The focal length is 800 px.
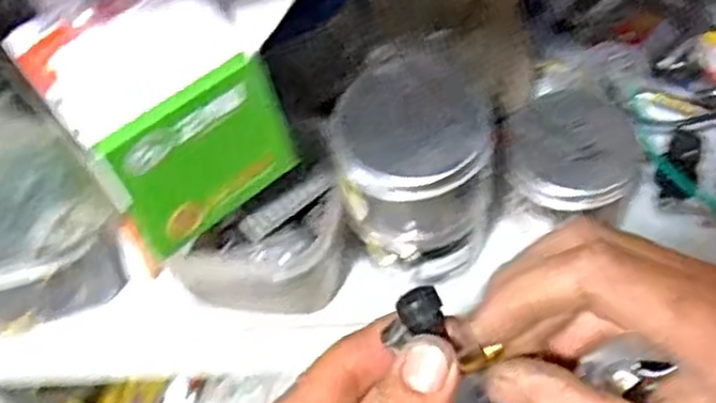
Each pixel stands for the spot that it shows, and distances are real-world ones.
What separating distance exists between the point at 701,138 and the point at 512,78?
136mm

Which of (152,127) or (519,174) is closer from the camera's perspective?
(152,127)

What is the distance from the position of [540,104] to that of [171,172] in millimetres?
238

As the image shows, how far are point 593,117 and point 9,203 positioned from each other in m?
0.358

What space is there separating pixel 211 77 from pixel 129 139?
0.160 feet

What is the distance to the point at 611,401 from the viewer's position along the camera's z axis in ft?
0.860

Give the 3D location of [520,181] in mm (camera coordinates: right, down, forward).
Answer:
(100, -12, 485)

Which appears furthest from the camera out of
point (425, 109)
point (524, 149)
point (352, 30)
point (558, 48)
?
point (558, 48)

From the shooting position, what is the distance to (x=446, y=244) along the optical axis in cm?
48.6

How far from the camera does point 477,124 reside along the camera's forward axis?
0.421 meters

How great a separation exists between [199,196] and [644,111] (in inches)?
13.20

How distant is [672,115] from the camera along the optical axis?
22.31 inches

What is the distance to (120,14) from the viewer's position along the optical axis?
1.242 feet

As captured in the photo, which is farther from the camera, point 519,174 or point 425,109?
point 519,174

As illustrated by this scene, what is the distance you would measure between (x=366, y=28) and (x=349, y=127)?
0.421ft

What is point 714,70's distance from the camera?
500 millimetres

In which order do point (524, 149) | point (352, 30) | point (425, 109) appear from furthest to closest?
point (352, 30)
point (524, 149)
point (425, 109)

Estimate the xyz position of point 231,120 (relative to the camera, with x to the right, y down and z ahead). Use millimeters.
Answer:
(-64, -41, 412)

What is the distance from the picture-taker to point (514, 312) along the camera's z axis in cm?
26.4

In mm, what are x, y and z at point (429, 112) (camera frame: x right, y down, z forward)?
(38, -47, 424)

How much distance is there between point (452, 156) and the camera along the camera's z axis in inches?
16.30

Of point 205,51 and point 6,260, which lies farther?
point 6,260

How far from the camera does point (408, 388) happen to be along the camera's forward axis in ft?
0.880
